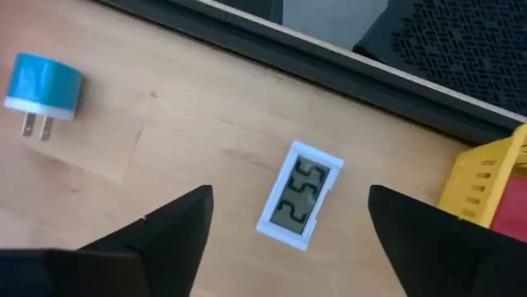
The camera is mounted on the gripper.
Q1. If the yellow tray near (473,186) were pushed to the right in the image, would it end up nearer the photo's centre?
A1. no

Q2. In the camera view, which side of the blue plug, left or right, faces toward the gripper?
A2. right

Q3. To centre the blue plug in the shot, which way should the camera pan, left or right?
A3. left

